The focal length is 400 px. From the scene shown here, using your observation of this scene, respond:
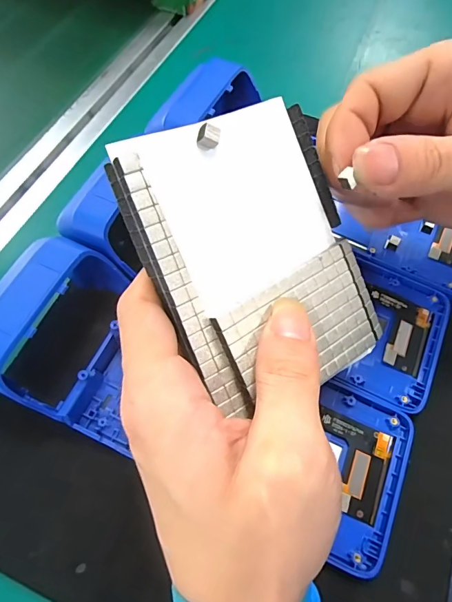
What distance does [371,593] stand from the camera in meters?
0.182

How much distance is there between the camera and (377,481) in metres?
0.198

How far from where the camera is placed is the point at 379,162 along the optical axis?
15.2 cm

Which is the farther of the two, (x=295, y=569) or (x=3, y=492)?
(x=3, y=492)

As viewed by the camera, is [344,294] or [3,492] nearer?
[344,294]

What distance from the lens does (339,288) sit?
171mm

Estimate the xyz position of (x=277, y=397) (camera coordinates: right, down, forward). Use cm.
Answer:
(1.7, 3.1, 13.0)

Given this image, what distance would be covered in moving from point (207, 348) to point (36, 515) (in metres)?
0.130

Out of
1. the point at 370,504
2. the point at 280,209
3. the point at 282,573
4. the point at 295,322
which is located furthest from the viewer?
the point at 370,504

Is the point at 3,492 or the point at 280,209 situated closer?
the point at 280,209

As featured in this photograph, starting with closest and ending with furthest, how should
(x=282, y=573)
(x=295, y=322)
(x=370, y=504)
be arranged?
(x=282, y=573) → (x=295, y=322) → (x=370, y=504)

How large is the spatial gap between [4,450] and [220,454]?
141 mm

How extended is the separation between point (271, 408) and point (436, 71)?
14.4 cm

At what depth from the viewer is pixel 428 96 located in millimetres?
160

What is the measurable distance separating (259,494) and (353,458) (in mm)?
104

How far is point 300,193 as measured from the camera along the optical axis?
17.4 centimetres

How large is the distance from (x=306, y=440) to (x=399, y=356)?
5.10 inches

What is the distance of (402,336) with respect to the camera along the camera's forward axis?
0.230 meters

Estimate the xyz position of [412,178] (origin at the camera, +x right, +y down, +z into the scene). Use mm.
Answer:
(72, -48, 154)

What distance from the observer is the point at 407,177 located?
0.154 meters

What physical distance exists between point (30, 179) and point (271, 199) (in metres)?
0.228

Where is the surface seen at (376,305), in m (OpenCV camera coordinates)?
(0.090, 0.003, 0.237)

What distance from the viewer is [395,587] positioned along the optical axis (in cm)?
18.4
